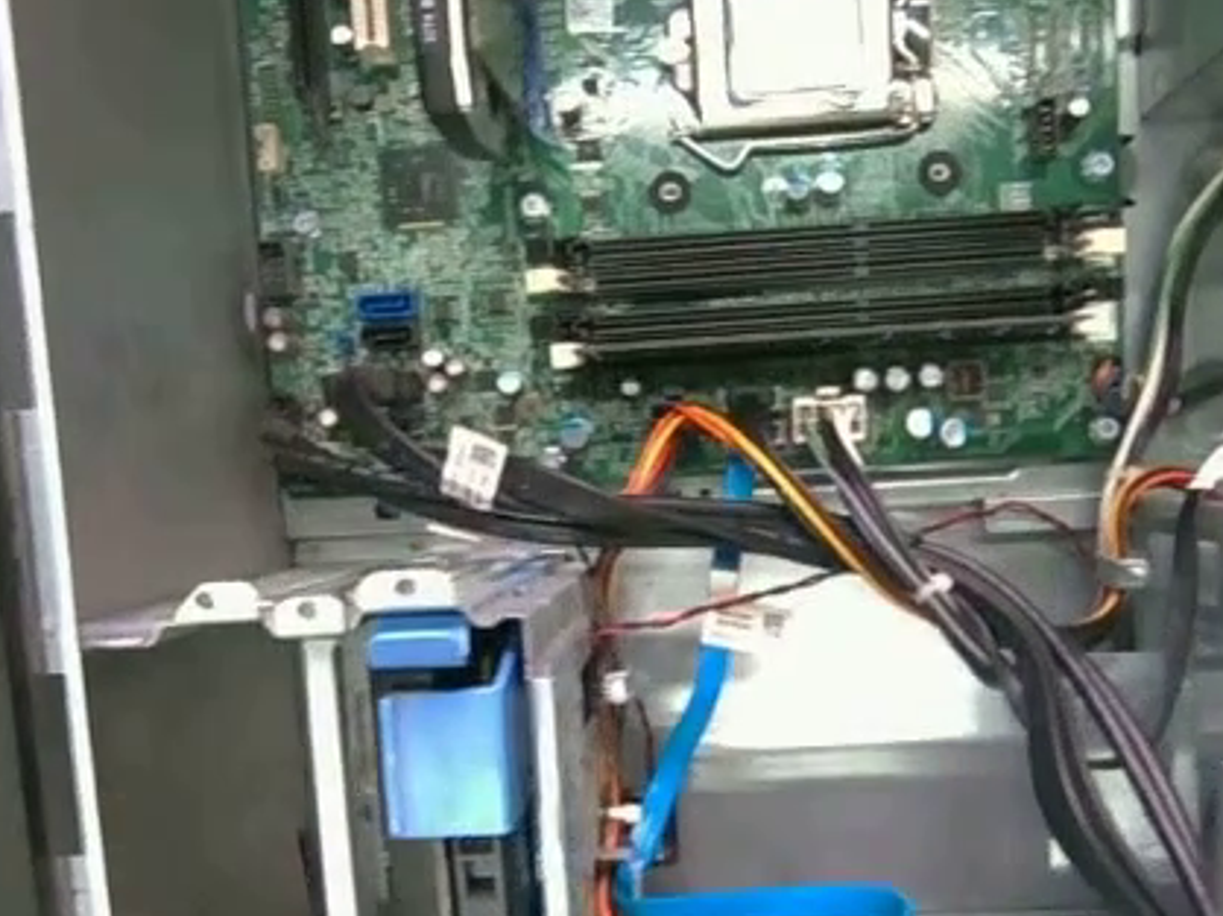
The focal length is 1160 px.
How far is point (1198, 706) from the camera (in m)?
0.28
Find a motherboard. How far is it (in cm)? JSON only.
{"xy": [747, 136], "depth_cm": 32.8}
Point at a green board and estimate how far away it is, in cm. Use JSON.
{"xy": [370, 200], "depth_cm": 33.8}
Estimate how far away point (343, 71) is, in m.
0.33
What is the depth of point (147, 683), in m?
0.27
